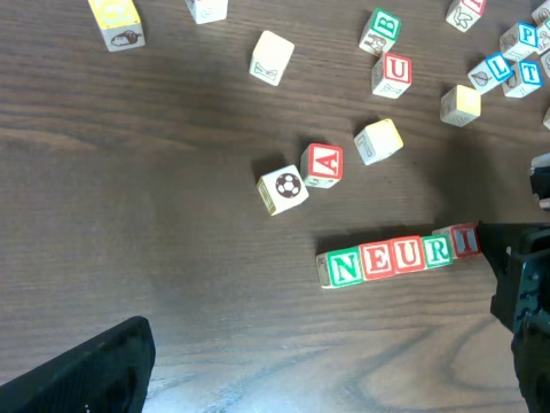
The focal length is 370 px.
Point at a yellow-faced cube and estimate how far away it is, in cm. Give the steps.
Location: (461, 101)
Opposite edges: (460, 85), (460, 126)
Apparent span = 126 − 85 = 41 px
Real span ≈ 4.3 cm
Distance from the camera = focal length × real span / apparent span = 370 × 4.3 / 41 = 38.8 cm
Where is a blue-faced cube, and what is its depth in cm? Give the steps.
Location: (525, 82)
Opposite edges: (514, 65), (528, 93)
Apparent span = √((528 − 514)² + (93 − 65)²) = 31 px
Real span ≈ 3.8 cm
Distance from the camera = focal length × real span / apparent span = 370 × 3.8 / 31 = 45.4 cm
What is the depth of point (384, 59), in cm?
36.4
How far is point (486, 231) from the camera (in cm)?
34.0
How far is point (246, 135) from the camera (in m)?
0.333
